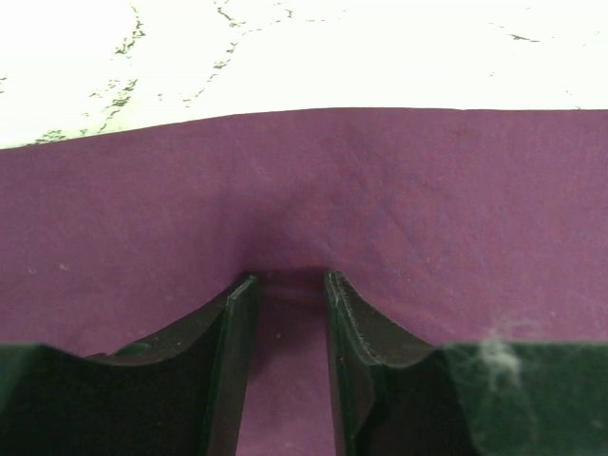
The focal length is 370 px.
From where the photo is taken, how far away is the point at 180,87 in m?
0.139

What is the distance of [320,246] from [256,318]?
4.0cm

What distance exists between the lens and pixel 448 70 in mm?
137

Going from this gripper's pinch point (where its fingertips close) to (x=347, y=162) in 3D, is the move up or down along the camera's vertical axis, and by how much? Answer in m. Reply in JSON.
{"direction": "up", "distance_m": 0.045}

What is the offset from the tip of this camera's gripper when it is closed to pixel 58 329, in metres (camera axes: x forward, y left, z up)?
(0.001, 0.095, -0.021)

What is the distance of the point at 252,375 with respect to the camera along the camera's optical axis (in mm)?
145

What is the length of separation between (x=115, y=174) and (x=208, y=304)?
7.2 centimetres

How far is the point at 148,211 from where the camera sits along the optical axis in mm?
143

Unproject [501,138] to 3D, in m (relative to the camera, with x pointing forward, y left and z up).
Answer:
(0.140, -0.073, 0.036)

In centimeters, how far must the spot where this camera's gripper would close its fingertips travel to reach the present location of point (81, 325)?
8.7

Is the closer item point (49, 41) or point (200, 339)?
point (200, 339)

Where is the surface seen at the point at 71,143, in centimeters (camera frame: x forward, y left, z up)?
(14.0, 9.0, 3.4)

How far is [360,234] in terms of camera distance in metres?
0.140

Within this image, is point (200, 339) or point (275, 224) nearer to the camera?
point (200, 339)

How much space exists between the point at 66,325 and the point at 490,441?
167mm

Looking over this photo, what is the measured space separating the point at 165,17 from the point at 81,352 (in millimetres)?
135

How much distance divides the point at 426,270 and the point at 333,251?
0.037 meters

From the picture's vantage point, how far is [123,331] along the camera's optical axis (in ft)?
0.494

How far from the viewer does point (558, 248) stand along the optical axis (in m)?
0.144

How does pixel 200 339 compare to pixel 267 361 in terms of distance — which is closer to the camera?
pixel 200 339

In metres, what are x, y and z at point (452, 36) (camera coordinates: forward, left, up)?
(0.135, -0.053, 0.072)

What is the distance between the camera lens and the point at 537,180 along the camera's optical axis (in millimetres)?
141

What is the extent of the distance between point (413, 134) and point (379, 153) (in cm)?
1.5

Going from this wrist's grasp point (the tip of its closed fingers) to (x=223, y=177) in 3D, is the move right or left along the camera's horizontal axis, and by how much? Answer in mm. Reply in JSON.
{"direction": "left", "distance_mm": 24}

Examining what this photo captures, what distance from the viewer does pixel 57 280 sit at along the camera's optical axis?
14.7 centimetres
